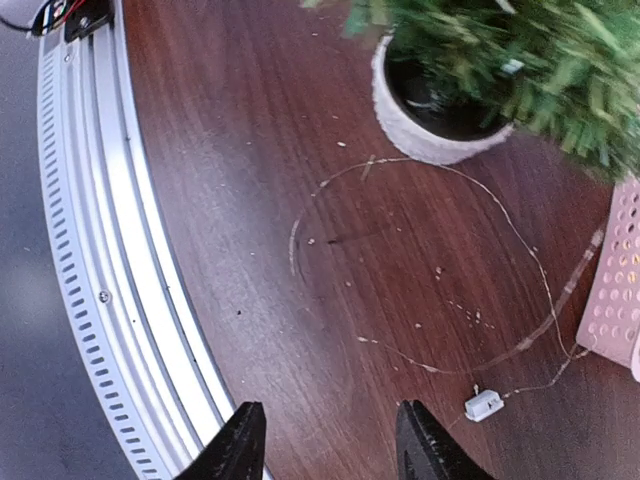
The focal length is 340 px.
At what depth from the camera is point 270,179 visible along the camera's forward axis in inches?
10.02

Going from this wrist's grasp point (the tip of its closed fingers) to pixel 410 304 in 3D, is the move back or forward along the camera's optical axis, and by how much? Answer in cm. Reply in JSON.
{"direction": "forward", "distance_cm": 15.1}

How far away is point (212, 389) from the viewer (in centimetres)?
23.9

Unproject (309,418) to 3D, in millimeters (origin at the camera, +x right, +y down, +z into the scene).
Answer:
(-12, 139, 236)

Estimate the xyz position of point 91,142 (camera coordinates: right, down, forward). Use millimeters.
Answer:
(-222, -90, 261)

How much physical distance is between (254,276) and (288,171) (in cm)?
8.3

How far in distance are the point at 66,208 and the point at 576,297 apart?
1.550ft

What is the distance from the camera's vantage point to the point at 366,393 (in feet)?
0.778

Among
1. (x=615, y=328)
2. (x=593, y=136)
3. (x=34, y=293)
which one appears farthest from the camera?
(x=34, y=293)

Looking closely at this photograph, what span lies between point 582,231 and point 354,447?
0.887ft

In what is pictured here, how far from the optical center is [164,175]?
0.257 metres

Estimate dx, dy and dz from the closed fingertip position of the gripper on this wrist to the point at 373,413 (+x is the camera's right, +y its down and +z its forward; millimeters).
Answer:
(36, 80, 143)

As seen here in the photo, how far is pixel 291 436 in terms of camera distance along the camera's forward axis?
0.769 ft

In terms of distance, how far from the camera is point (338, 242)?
24.9cm

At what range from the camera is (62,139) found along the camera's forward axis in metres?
0.262

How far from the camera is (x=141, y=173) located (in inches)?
10.14

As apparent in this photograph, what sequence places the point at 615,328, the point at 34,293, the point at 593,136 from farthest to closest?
1. the point at 34,293
2. the point at 615,328
3. the point at 593,136

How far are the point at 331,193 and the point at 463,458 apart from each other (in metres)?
0.211

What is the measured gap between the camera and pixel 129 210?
0.254 metres

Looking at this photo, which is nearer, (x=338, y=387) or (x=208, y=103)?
(x=338, y=387)

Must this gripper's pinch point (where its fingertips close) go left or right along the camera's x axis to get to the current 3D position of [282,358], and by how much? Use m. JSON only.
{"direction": "left", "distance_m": 0.033}

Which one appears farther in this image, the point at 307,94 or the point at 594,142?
the point at 307,94

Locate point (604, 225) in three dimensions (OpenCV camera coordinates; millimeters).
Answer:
(264, -12, 245)

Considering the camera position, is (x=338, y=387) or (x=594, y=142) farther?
(x=338, y=387)

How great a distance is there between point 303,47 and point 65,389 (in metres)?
0.390

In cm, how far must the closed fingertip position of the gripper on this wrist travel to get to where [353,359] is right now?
15.3

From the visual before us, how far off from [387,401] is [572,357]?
175 millimetres
